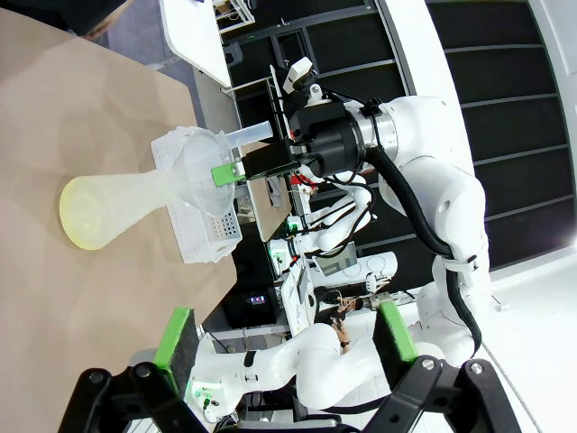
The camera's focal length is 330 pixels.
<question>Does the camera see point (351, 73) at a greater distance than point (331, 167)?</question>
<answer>yes</answer>
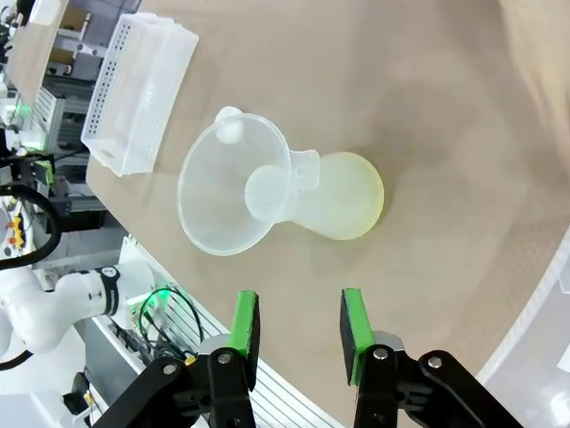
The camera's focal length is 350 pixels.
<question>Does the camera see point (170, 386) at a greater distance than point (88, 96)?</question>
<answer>no</answer>
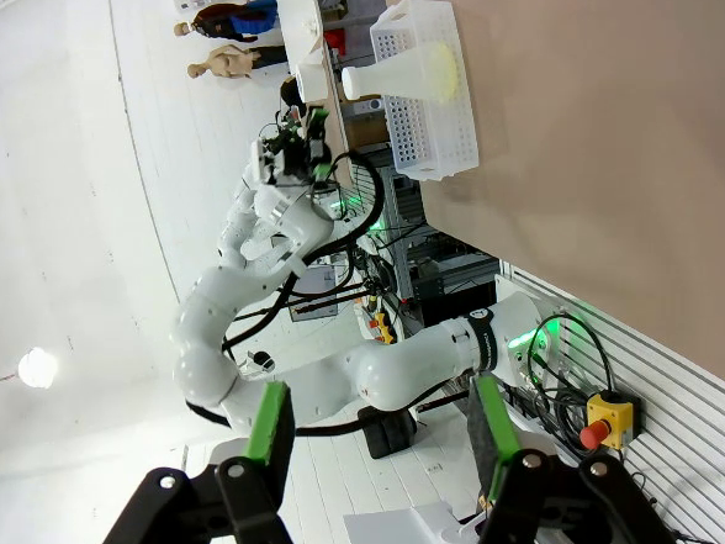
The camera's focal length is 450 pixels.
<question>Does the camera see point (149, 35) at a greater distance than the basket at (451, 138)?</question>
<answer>yes</answer>
